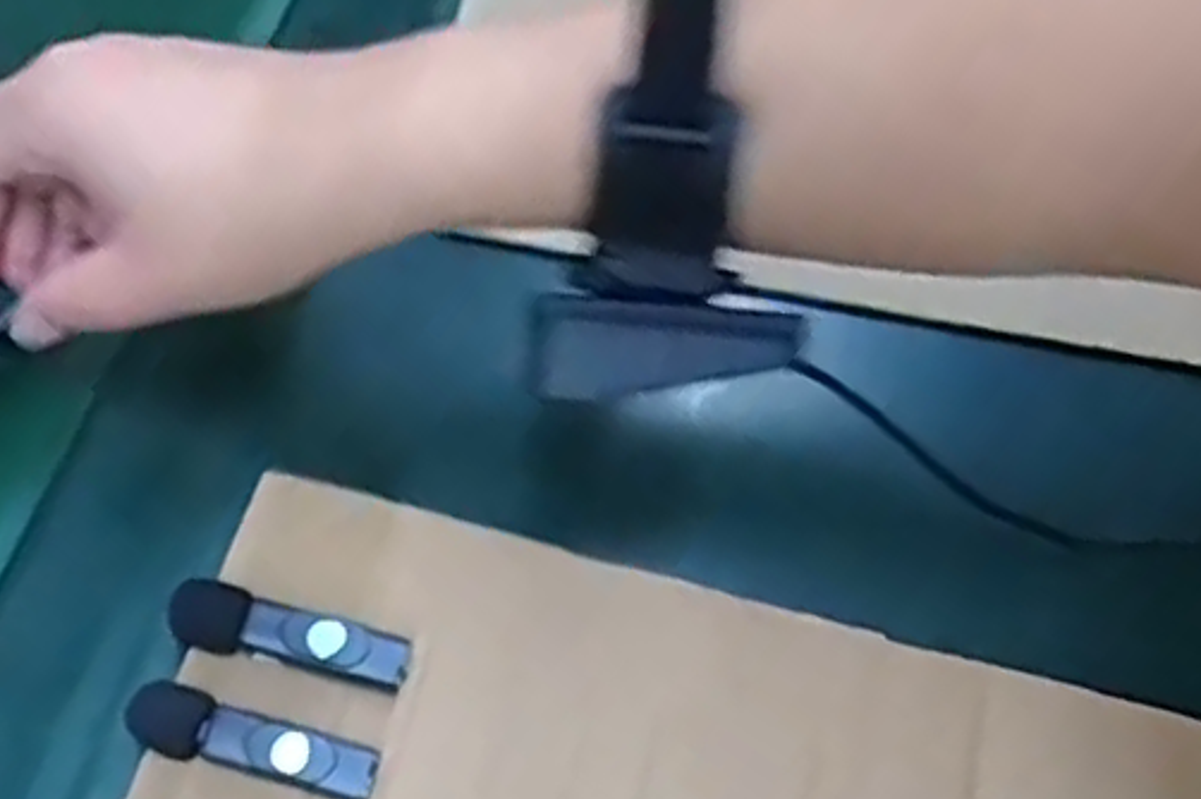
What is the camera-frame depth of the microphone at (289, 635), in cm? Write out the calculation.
Edge pixels: (169, 606), (410, 666)
True size parallel to the image plane ≈ 6.8 cm
Size in the image = √((410 - 169)² + (666 - 606)²) = 248 px
Focal length ≈ 1360 px
Depth = focal length · true size / size in the image = 1360 · 6.8 / 248 = 37.3 cm
